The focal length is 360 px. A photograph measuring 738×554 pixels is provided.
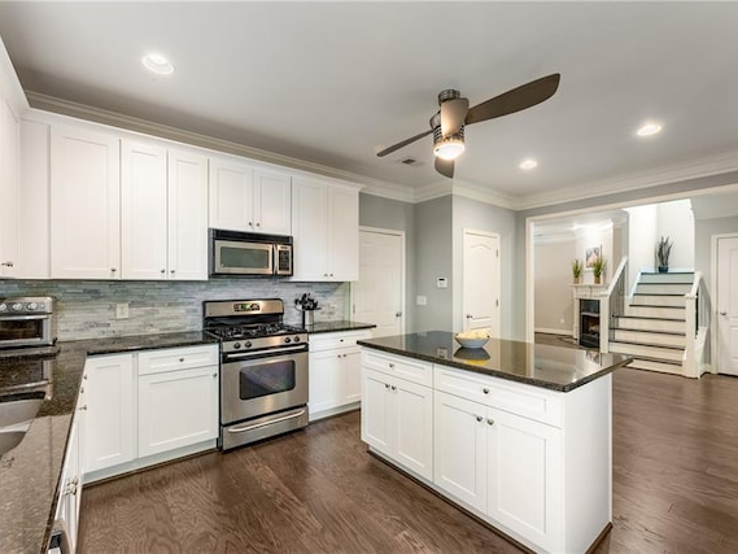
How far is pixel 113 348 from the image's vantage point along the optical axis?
2.50m

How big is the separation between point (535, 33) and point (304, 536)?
9.73 feet

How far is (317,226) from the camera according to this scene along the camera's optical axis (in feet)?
12.5

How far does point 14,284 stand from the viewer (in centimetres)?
259

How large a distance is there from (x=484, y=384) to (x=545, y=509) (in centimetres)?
61

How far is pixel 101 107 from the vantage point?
278cm

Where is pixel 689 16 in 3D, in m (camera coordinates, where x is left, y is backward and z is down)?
(-1.59, -1.76, -1.29)

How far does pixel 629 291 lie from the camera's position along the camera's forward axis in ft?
22.7

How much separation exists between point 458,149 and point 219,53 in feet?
4.98

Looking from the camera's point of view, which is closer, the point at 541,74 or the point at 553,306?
the point at 541,74

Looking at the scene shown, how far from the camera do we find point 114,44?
6.71ft

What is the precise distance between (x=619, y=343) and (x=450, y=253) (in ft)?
12.9

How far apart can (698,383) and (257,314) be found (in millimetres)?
5756

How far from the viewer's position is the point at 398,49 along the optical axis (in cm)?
206

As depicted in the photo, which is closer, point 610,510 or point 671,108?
point 610,510

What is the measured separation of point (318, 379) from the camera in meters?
3.56

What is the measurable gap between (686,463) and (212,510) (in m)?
3.35

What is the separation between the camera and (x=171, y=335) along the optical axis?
3088mm

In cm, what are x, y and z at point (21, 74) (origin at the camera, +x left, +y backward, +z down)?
(218, -235, -127)

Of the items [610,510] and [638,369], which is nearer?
[610,510]

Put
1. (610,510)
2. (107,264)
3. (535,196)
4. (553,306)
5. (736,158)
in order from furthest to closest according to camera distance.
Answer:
(553,306)
(535,196)
(736,158)
(107,264)
(610,510)

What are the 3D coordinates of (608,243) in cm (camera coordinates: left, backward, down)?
(-507, -757, -71)

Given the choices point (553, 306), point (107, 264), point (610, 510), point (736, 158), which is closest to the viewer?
point (610, 510)
